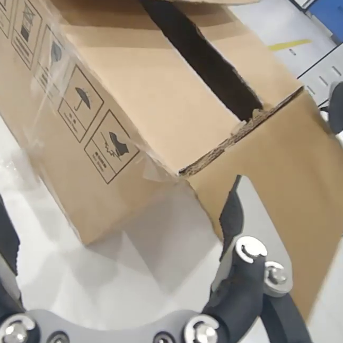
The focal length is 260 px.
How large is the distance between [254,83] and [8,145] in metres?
0.276

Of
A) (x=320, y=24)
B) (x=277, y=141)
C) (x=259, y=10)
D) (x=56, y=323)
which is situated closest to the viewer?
(x=56, y=323)

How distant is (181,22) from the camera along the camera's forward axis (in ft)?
0.998

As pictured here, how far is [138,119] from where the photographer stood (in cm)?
14.9

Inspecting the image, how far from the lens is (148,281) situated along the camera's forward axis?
0.281m

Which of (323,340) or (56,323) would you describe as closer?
(56,323)

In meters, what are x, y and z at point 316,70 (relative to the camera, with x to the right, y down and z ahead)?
(1.425, -1.009, 2.805)

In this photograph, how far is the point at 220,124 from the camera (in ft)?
0.642

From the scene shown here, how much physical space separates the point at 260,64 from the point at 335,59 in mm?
2908

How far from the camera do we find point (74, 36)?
0.500ft

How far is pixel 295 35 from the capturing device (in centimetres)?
445.7

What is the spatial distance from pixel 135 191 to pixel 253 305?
10.3 centimetres

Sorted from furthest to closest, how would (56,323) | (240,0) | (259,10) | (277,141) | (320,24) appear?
(320,24), (259,10), (240,0), (277,141), (56,323)

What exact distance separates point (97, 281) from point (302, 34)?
5.708m

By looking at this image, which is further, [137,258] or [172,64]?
[137,258]

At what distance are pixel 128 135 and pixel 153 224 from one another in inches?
7.54

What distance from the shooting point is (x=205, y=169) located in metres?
0.163

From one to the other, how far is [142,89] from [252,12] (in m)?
4.528

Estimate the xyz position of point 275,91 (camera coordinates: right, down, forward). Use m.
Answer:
(0.113, -0.090, 0.309)

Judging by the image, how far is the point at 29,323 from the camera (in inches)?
2.23

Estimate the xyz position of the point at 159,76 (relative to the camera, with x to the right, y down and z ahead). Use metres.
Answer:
(-0.008, -0.067, 0.181)

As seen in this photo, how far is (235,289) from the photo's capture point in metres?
0.080

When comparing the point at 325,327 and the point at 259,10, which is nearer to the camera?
the point at 325,327
